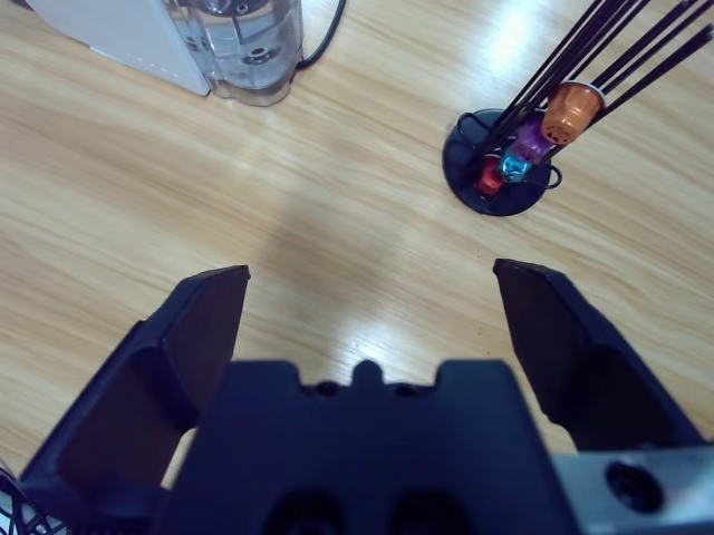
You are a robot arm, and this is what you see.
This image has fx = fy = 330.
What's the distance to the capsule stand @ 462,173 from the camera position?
32.1 centimetres
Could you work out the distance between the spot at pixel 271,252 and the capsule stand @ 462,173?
19.7 centimetres
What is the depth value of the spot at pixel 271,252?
30.5 centimetres
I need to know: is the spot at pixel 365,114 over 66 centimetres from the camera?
no
